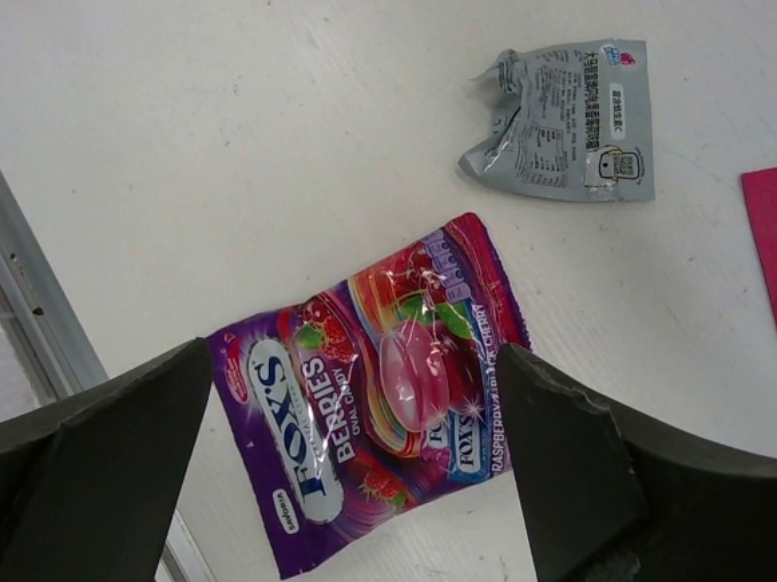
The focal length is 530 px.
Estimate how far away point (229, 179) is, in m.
0.31
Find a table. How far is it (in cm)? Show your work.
Location: (214, 102)
Endpoints: (26, 214), (744, 214)
Size in pixels = 744 − 26 = 718 px
Actual size ≈ 41.6 cm
Distance = focal length × actual size / size in pixels = 530 × 41.6 / 718 = 30.7 cm
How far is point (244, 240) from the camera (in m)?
0.30
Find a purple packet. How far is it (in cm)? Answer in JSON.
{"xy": [296, 430], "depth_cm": 26.8}
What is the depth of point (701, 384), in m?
0.27
